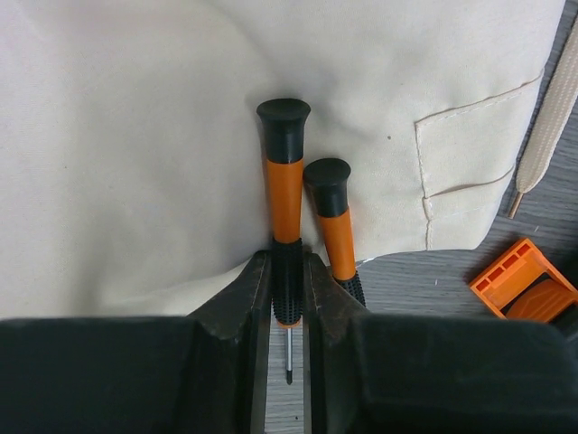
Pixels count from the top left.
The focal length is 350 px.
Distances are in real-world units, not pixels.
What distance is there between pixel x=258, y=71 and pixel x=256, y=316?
I'd say 0.063m.
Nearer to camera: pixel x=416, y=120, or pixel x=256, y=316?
It looks like pixel x=256, y=316 is nearer.
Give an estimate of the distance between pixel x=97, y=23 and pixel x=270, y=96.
The distance is about 0.044m.
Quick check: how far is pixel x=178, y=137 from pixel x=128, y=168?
Just about 0.016m.
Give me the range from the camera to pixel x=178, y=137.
Estimated at 0.099m.
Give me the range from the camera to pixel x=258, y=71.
Pixel x=258, y=71 sits about 0.094m away.
